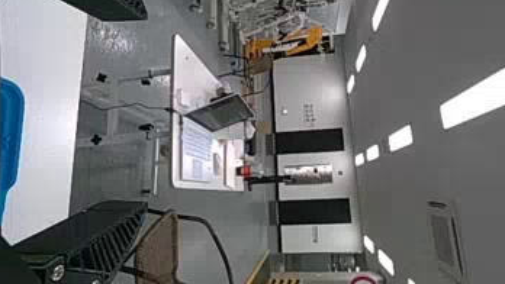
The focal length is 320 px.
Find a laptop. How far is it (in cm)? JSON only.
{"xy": [227, 112], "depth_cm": 134.7}
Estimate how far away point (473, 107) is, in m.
2.794
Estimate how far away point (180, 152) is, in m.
1.156
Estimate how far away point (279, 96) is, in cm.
940.4
